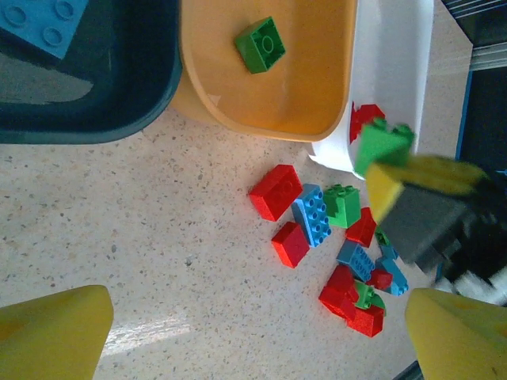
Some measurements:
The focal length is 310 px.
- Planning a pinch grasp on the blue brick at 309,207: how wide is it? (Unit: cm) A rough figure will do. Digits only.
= 4
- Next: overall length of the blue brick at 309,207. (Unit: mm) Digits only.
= 68
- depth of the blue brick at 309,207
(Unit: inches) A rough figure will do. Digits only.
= 13
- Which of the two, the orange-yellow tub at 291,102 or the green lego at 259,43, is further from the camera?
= orange-yellow tub
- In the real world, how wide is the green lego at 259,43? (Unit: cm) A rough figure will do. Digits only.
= 4
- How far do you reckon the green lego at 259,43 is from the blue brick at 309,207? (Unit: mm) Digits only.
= 167
